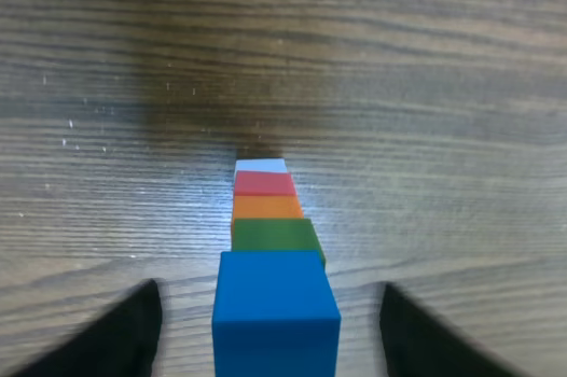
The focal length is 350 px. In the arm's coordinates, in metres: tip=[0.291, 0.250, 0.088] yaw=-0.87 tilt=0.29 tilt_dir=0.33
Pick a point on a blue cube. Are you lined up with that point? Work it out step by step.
Blue cube: pixel (275, 316)
Spot straight below the gripper: (271, 295)
Gap right in the picture ≈ 0.000 m
Gap up in the picture ≈ 0.009 m (measured parallel to the ground, though from here the point appears below the landing spot)
Picture right, in the arm's axes = (cos(yaw), sin(yaw)) = (cos(-0.87), sin(-0.87)) = (0.645, -0.764)
Picture up, in the arm's axes = (-sin(yaw), cos(yaw)) = (0.764, 0.645)
Move = gap right × picture right + gap up × picture up = 0.000 × (0.645, -0.764) + 0.009 × (0.764, 0.645) = (0.007, 0.006) m
Target = tip + move = (0.291, 0.250) + (0.007, 0.006) = (0.298, 0.256) m
Length of the move = √(0.007² + 0.006²) = 0.009 m
Lined up (within 0.02 m)? 0.009 < 0.02, so yes
